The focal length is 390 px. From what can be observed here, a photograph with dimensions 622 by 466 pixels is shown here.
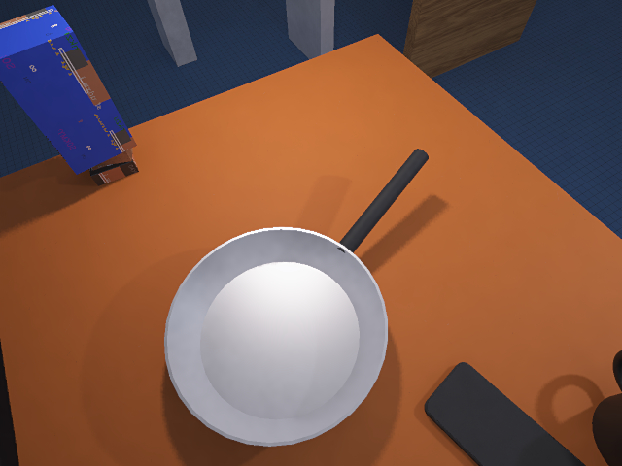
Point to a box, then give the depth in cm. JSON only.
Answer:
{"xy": [60, 89], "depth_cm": 45.5}

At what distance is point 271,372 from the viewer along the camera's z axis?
436mm

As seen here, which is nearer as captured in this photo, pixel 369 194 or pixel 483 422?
pixel 483 422

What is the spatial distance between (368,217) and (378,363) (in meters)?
0.172

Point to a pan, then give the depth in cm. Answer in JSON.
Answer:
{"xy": [281, 329], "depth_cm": 46.2}

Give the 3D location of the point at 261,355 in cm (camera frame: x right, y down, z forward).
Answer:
(-5.6, 14.0, 44.6)

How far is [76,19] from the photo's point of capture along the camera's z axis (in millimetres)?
2215

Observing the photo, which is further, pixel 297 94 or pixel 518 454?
pixel 297 94

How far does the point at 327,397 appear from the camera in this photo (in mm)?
421

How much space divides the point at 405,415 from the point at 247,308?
213 millimetres

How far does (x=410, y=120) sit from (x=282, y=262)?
1.080ft

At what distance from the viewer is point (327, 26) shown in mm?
1733

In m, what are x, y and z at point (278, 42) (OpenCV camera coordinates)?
(-0.170, -0.995, 2.050)

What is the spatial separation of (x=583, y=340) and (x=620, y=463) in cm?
12.6

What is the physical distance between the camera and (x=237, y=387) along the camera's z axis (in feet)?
1.406

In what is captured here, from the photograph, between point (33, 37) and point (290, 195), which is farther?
point (290, 195)

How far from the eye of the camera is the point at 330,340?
0.453 metres

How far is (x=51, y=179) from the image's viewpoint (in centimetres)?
60.0

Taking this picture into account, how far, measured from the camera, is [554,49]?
1.956 metres
